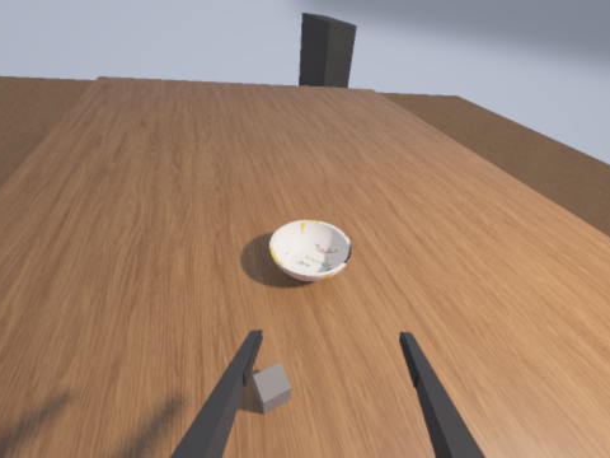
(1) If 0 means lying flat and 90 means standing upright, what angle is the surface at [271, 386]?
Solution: roughly 0 degrees
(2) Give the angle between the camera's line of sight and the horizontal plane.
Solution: roughly 39 degrees
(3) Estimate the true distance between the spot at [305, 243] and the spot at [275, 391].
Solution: roughly 19 centimeters
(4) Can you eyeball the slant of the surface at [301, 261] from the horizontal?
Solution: roughly 0 degrees
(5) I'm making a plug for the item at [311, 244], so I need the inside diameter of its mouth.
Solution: roughly 9 centimeters
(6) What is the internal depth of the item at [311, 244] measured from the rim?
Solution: roughly 3 centimeters
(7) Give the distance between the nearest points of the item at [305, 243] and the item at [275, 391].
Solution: roughly 9 centimeters
